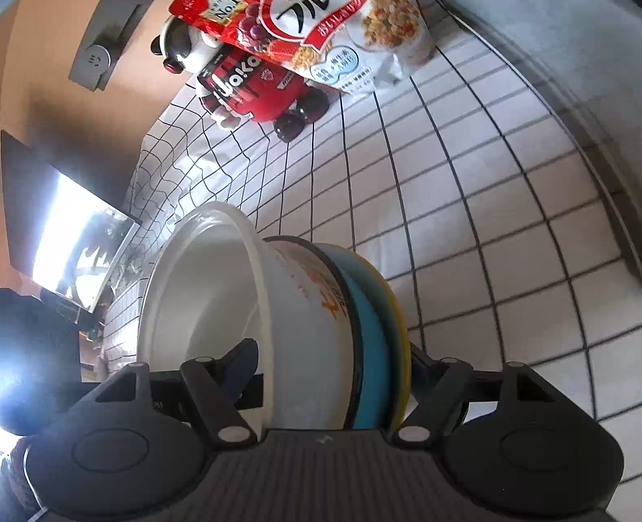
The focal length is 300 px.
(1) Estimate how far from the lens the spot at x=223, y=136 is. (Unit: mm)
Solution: Estimated at 465 millimetres.
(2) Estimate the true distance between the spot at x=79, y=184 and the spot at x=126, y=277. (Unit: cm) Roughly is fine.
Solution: The distance is about 40 centimetres.
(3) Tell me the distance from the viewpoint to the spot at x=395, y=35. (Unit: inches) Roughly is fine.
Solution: It's about 10 inches away.
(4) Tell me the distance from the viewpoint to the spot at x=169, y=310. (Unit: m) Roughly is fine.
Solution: About 0.15 metres from the camera.
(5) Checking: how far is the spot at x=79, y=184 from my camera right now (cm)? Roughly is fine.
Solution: Depth: 45 centimetres.
